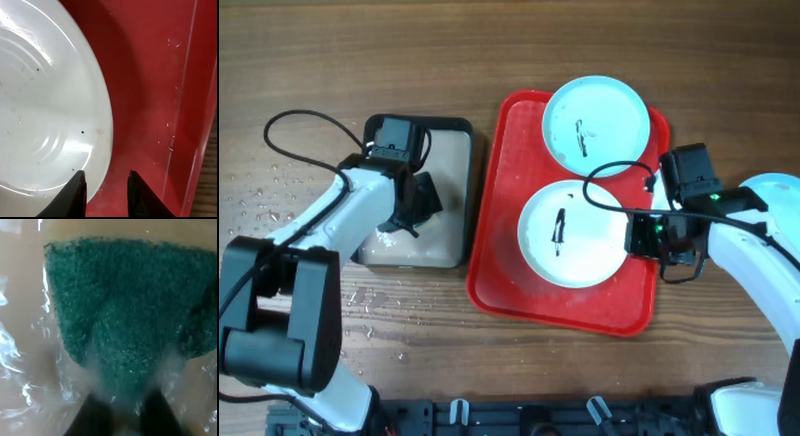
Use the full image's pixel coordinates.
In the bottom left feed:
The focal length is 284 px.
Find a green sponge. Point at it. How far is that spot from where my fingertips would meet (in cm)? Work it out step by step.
Where the fingertips would meet: pixel (125, 391), depth ≈ 9.5 cm
Green sponge: pixel (149, 303), depth ≈ 8.6 cm
Forward = object depth − fingertip depth = 8.6 − 9.5 = -0.9 cm
Right of the fingertips ≈ 0.7 cm
Down from the fingertips ≈ -3.0 cm
Straight-line distance = √(forward² + right² + down²) = √((-0.9)² + 0.7² + (-3.0)²) = 3.2 cm
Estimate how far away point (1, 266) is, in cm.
9.0
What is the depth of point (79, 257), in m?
0.084
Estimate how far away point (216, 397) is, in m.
0.103
